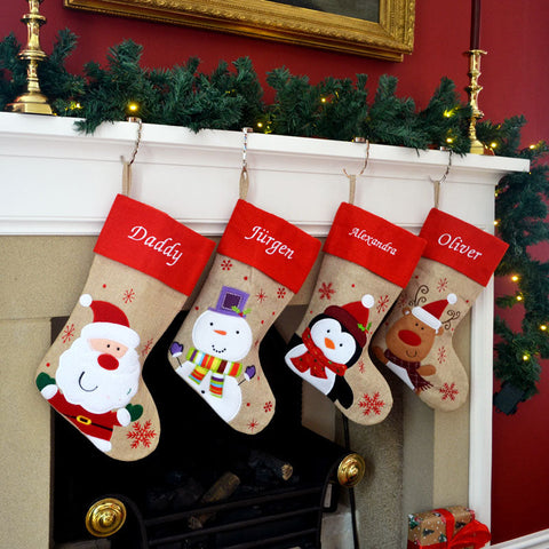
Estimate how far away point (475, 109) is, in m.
1.623
